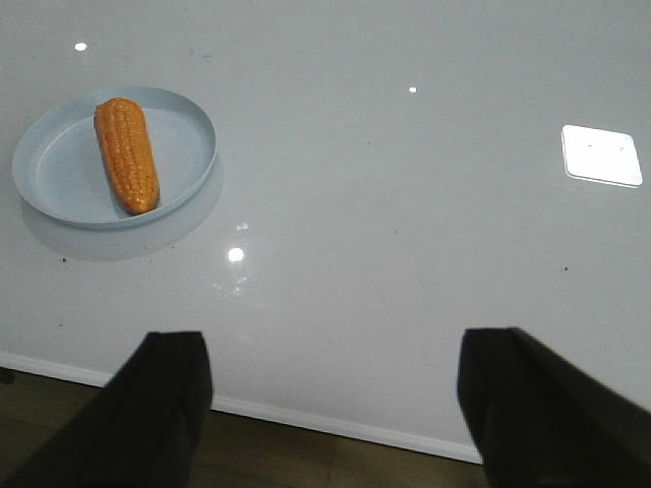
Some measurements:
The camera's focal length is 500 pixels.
Measured in 3D, the distance from the spot at pixel (297, 146) to the spot at pixel (412, 170) is 12.1cm.
Measured in 3D, the distance from the spot at pixel (512, 265) to the spot at pixel (112, 137) is 37.8cm.
In terms of distance to the camera, between the spot at pixel (90, 253) and the spot at pixel (56, 103) the larger belongs to the spot at pixel (56, 103).
The distance separating the spot at pixel (90, 253) and the spot at pixel (56, 103) is roughly 21.3cm.
